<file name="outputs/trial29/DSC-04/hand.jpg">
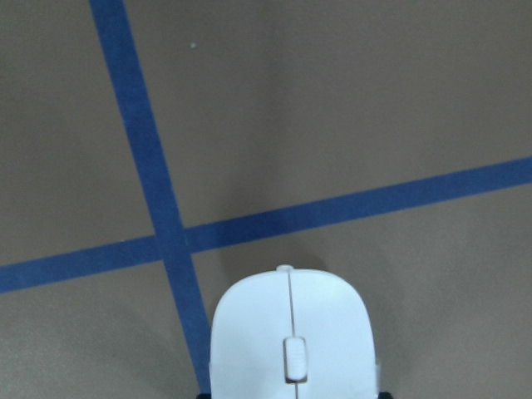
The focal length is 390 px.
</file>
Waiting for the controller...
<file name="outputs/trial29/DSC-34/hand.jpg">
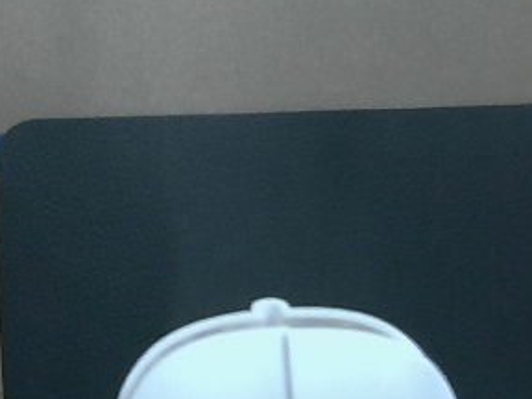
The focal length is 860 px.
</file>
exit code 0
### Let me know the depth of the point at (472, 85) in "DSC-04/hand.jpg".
Close to 0.134m.

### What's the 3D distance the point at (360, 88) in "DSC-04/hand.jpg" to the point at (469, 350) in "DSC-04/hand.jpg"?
roughly 0.119m

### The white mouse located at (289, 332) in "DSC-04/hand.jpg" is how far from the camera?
The camera is 0.120m from the white mouse located at (289, 332) in "DSC-04/hand.jpg".

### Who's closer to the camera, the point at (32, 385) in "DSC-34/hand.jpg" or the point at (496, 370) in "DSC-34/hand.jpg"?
That would be the point at (32, 385) in "DSC-34/hand.jpg".

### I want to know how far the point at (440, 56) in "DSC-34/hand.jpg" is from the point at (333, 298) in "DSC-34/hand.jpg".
Around 0.083m, point to point.

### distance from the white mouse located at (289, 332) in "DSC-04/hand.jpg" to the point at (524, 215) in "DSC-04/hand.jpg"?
The distance is about 0.102m.

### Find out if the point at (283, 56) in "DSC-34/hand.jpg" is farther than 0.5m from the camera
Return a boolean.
False

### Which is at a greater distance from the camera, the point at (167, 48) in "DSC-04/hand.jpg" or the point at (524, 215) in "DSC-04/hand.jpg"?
The point at (524, 215) in "DSC-04/hand.jpg", by depth.

